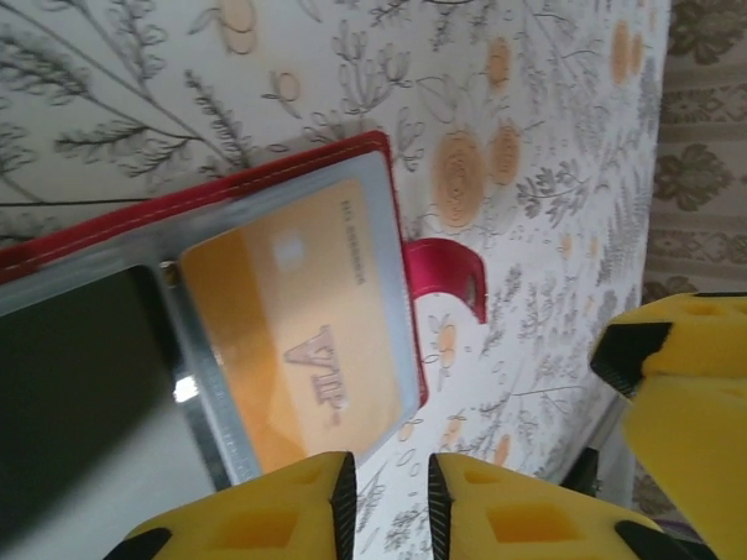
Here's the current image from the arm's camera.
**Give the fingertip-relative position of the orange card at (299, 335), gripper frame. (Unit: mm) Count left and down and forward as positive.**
+24, -8, +39

